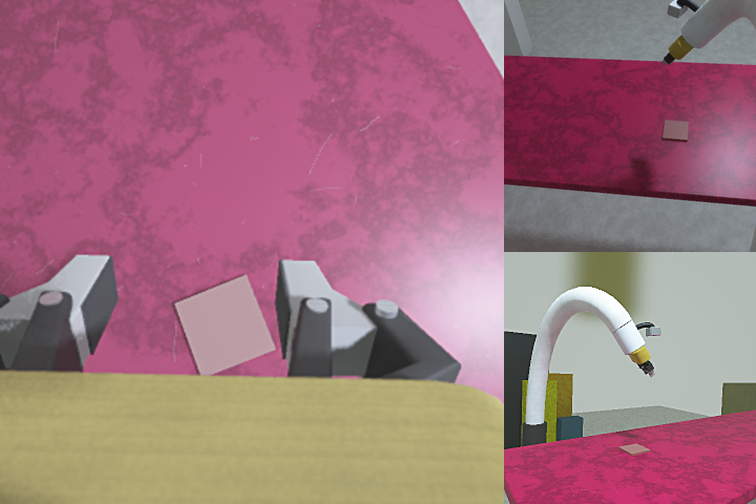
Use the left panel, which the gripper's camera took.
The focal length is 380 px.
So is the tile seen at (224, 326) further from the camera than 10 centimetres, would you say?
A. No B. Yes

B. Yes

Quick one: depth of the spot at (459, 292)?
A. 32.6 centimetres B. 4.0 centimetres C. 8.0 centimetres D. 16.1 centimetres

A. 32.6 centimetres

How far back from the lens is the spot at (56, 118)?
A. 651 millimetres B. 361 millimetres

B. 361 millimetres

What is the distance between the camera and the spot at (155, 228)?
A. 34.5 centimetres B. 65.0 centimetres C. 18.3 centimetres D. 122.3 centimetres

A. 34.5 centimetres

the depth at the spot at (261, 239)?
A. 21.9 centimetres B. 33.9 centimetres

B. 33.9 centimetres

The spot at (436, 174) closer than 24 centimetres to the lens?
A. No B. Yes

A. No

